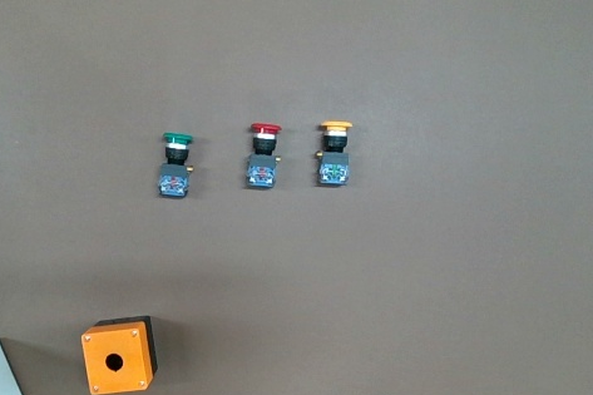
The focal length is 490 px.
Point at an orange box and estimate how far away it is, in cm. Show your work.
Location: (119, 344)
Edge pixels: (84, 359), (154, 352)
Size in pixels = sqrt((154 - 84)**2 + (359 - 352)**2) = 70 px
Actual size ~ 8.5 cm
Depth = focal length * actual size / size in pixels = 490 * 8.5 / 70 = 59.5 cm
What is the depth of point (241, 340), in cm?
65.0
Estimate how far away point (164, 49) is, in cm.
61.4
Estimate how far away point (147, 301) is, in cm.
64.7
